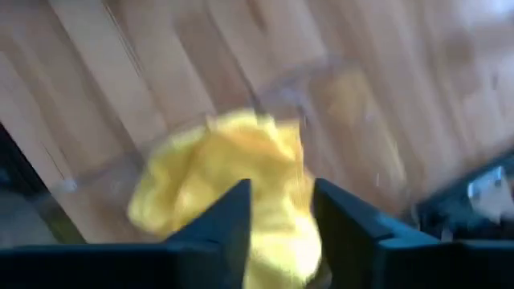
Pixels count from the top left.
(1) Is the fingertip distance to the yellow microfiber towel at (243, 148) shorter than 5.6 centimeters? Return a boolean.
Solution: False
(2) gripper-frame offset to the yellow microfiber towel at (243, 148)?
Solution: Left by 2.7 centimeters, down by 2.7 centimeters, forward by 11.7 centimeters
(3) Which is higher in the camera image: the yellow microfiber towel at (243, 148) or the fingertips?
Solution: The yellow microfiber towel at (243, 148)
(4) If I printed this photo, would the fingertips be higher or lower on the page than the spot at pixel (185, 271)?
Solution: Higher
